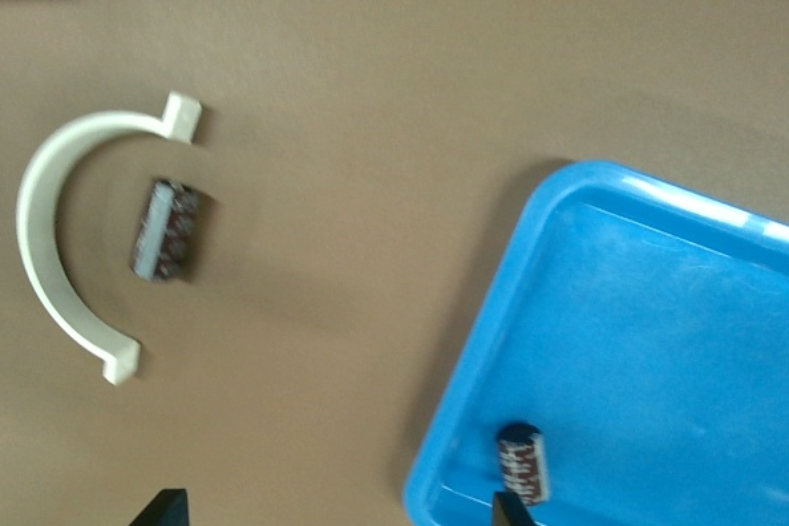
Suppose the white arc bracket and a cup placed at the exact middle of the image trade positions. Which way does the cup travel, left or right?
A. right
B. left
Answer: B
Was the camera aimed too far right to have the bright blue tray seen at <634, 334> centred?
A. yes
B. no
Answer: B
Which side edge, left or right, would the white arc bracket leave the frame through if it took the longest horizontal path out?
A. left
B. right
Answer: B
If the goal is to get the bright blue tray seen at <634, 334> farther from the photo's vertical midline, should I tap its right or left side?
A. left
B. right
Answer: A
